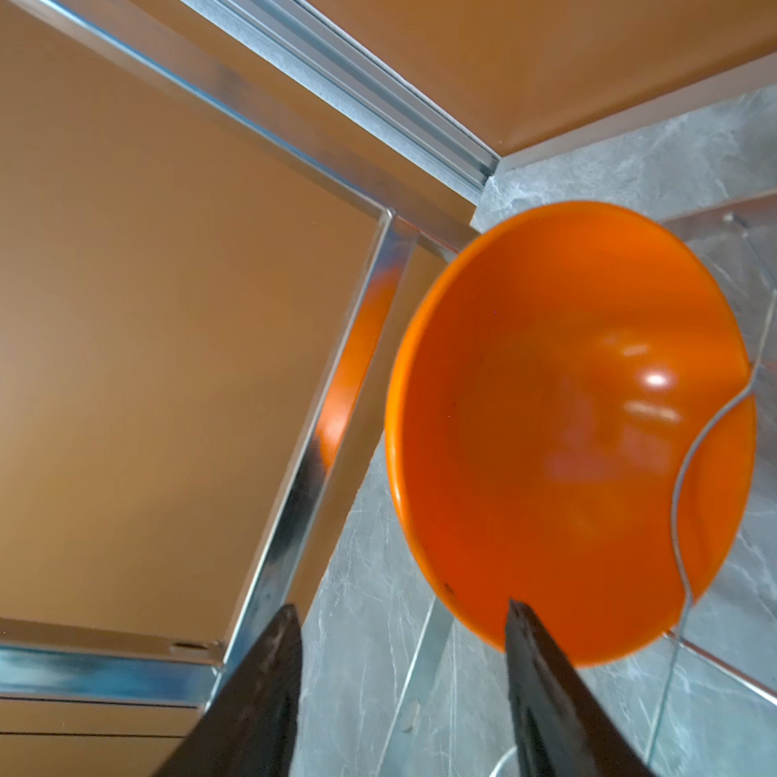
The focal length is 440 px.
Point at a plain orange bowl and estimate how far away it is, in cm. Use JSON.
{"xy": [570, 362], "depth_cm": 13.6}
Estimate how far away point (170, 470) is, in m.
0.444
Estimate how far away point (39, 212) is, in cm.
36.9
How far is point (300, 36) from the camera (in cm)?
39.1
